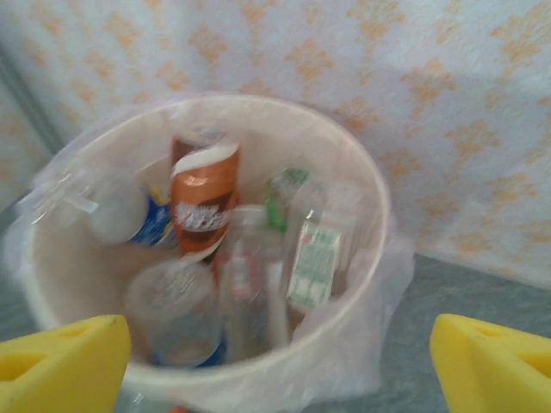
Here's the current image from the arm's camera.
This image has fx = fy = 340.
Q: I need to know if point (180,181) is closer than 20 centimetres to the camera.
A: No.
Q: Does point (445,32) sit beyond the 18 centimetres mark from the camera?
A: Yes.
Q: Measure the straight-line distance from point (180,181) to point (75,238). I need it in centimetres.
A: About 8.7 centimetres.
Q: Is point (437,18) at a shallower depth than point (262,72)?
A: Yes.
